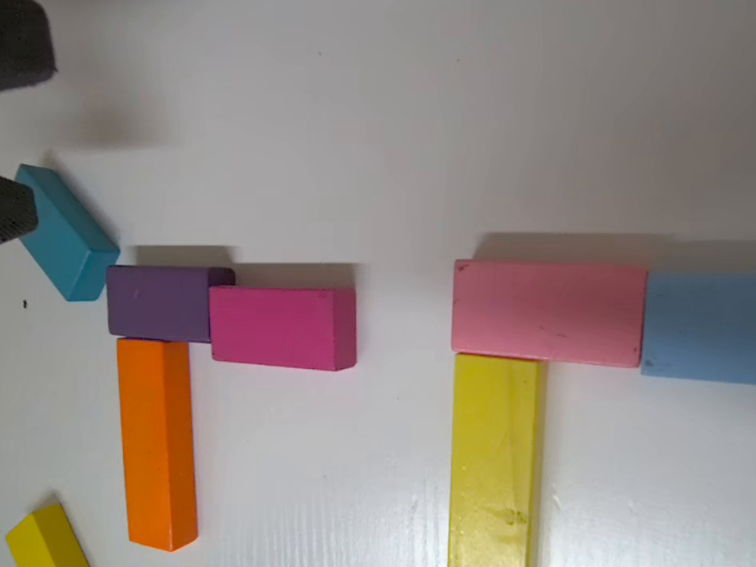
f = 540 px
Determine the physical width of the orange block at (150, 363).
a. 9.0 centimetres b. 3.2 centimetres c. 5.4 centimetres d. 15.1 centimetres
b
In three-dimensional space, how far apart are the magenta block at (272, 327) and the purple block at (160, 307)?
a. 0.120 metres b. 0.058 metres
b
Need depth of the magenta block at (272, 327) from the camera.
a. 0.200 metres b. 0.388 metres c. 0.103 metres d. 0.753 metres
a
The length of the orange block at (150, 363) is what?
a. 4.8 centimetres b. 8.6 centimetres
b
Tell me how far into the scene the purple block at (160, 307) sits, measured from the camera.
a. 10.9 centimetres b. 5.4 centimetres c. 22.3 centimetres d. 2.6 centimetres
c
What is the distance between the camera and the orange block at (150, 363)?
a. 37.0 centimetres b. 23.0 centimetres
b
